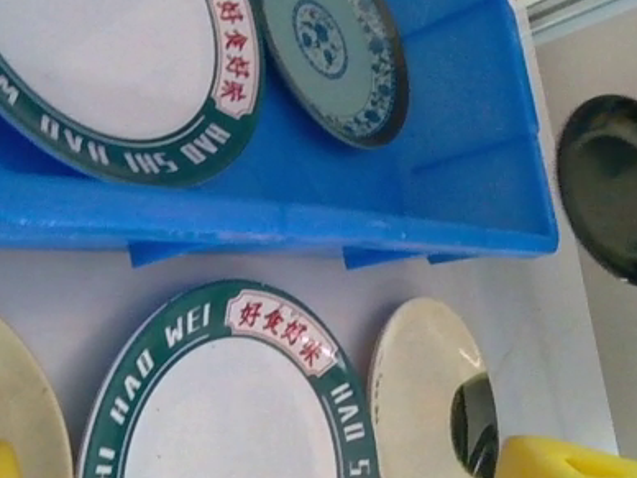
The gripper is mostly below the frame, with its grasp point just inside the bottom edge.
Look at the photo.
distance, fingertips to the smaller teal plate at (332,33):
368 millimetres
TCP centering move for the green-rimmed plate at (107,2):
Left by 64 millimetres, up by 40 millimetres
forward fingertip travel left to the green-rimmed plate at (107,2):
227 millimetres
